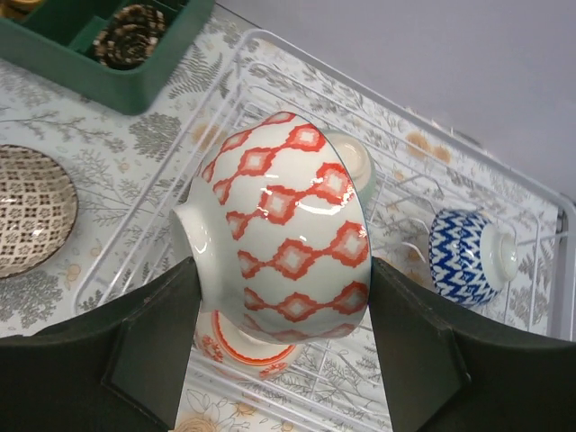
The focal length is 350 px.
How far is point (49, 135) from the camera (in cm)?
36.8
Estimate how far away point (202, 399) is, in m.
0.330
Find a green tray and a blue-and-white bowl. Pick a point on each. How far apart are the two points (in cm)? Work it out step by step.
Green tray: at (49, 44), depth: about 31.3 cm
Blue-and-white bowl: at (472, 256), depth: about 33.9 cm
Gap across the image: about 43.7 cm
Depth gap = 33.9 - 31.3 = 2.6 cm
Straight-line distance = sqrt(gap across the image^2 + depth gap^2) = sqrt(43.7^2 + 2.6^2) = 43.8 cm
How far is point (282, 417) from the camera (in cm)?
34.3
